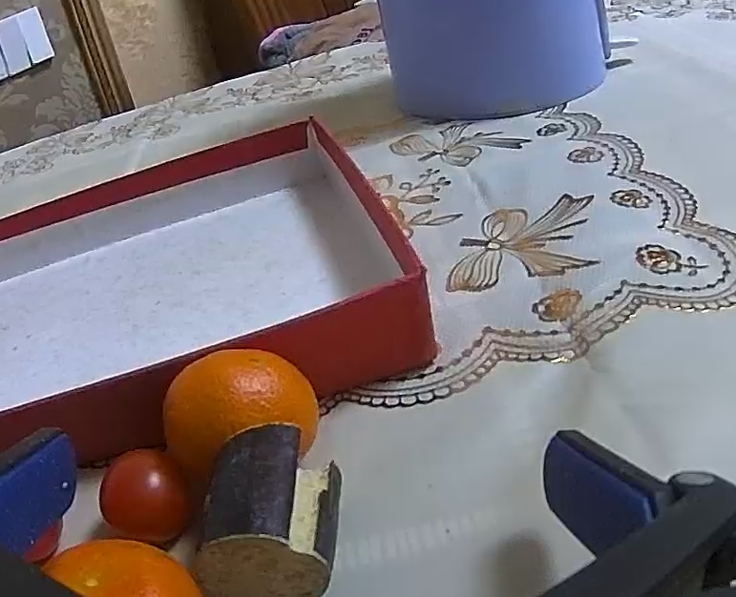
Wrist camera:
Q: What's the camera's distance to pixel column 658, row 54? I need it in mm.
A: 466 mm.
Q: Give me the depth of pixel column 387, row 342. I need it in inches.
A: 8.9 in.
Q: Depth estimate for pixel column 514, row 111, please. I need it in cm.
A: 42.4 cm.
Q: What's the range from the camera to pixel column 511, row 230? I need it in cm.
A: 30.0 cm.
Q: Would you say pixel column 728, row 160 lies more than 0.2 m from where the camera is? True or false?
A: True.
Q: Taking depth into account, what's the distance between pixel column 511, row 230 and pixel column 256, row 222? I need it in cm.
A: 13.2 cm.
